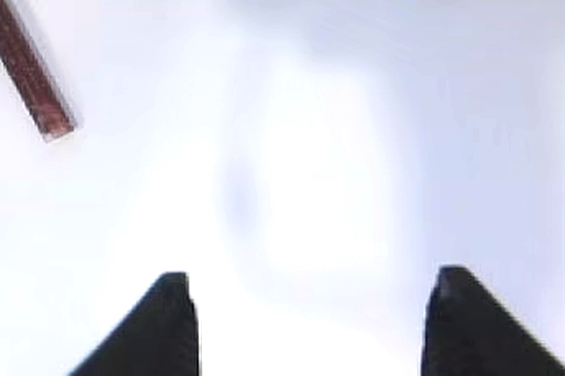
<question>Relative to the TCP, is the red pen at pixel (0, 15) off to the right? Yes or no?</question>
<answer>no</answer>
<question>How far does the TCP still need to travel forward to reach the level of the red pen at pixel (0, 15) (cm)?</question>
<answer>around 27 cm</answer>
